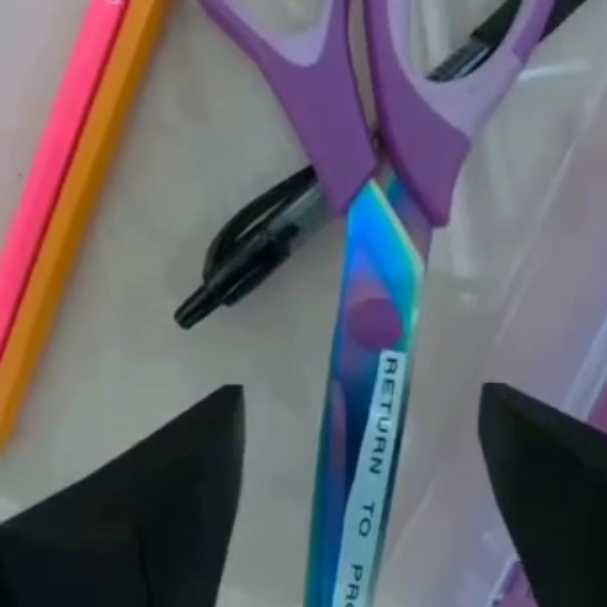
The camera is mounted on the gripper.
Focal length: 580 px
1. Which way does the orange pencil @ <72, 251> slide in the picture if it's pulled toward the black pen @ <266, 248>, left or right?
right
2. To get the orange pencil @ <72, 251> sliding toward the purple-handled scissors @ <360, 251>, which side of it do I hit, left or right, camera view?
left
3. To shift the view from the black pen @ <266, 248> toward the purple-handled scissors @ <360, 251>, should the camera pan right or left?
right
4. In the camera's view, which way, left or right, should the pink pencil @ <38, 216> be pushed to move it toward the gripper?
right
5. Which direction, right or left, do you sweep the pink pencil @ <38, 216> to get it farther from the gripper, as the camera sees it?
left
